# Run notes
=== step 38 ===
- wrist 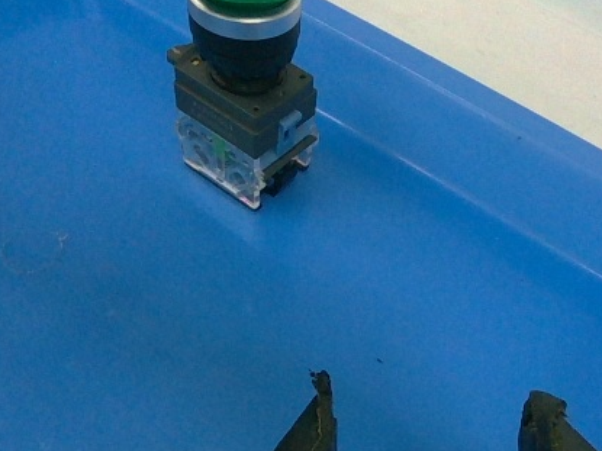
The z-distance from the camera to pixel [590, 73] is 27.1 cm.
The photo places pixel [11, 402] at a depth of 14.8 cm.
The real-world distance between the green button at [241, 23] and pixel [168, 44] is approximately 10.7 cm.
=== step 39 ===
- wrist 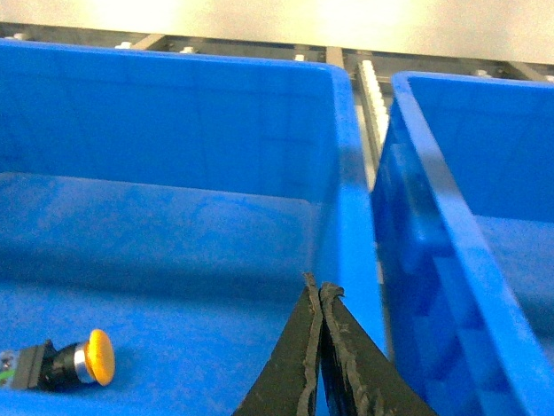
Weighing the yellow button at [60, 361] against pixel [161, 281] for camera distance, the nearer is the yellow button at [60, 361].
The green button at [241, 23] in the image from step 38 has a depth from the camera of 14.6 cm.
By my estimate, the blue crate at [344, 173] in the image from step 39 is 19.3 cm from the camera.
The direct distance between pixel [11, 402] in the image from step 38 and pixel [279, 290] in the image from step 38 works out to 7.4 cm.
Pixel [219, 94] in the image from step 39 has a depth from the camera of 34.9 cm.
